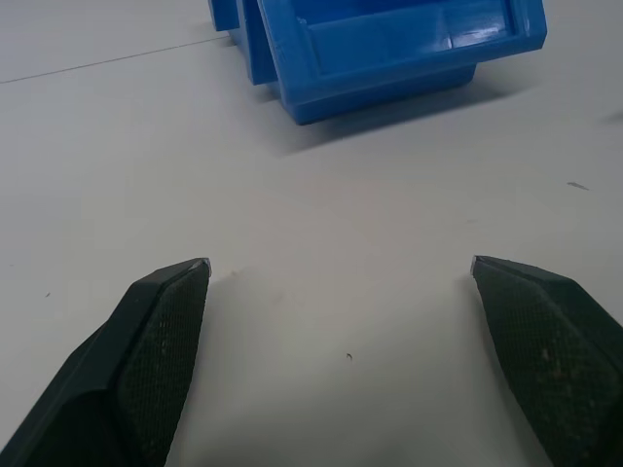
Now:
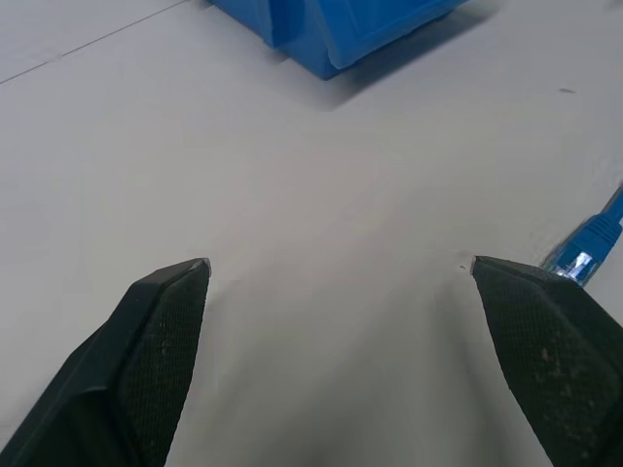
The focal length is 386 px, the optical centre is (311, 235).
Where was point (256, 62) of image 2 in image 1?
[243, 97]
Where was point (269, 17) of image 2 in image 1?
[248, 49]
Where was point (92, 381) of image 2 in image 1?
on the gripper
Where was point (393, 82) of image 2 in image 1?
[370, 139]
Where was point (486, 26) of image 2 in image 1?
[503, 102]
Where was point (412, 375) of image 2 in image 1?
out of view
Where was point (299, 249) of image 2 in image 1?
hidden
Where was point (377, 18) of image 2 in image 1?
[344, 62]
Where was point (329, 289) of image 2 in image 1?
hidden
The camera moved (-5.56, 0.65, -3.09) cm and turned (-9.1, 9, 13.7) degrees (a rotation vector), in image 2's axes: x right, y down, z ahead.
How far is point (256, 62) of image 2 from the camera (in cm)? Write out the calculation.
Match in image 1: (243, 97)
Lens distortion: small
With the camera's turn undone = (243, 97) rotated by (9.1, -9, -13.7) degrees = (128, 45)
Shift in x = 128 − 256 = -128 px
Pixels from centre = 128 − 311 = -183 px
Depth = (focal length × move right − pixels from centre × move ahead) ÷ shift = (386 × (-5.56) − (-183) × (-3.09)) ÷ (-128) = (-2146.16 − 565.47) ÷ (-128) = -2711.63 ÷ (-128) = 21.2 cm
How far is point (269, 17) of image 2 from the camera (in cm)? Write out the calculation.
Match in image 1: (248, 49)
Lens distortion: small
With the camera's turn undone = (248, 49) rotated by (9.1, -9, -13.7) degrees = (117, -13)
Shift in x = 117 − 269 = -152 px
Pixels from centre = 117 − 311 = -194 px
Depth = (focal length × move right − pixels from centre × move ahead) ÷ shift = (386 × (-5.56) − (-194) × (-3.09)) ÷ (-152) = (-2146.16 − 599.46) ÷ (-152) = -2745.62 ÷ (-152) = 18.1 cm
